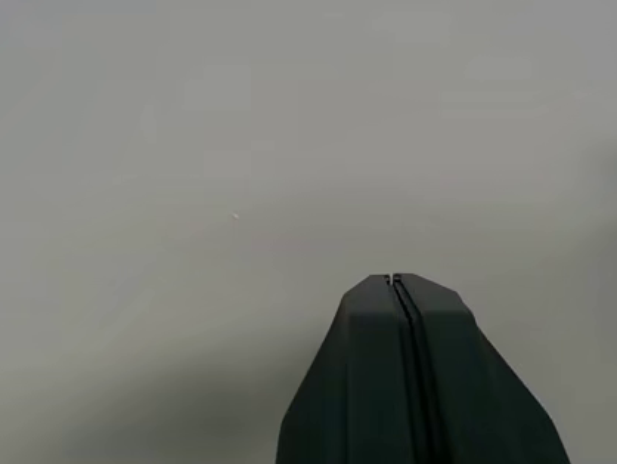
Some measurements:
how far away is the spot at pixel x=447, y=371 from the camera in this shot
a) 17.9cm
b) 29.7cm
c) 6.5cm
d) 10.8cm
c

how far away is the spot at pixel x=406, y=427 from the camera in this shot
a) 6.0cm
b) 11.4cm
a

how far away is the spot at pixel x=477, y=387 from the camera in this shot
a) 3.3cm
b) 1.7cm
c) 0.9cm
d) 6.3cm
d

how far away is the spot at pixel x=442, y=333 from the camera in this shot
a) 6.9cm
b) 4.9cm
a

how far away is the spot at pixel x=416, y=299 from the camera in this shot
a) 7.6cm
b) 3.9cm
a

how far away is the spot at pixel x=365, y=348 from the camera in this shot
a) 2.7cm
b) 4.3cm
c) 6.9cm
c

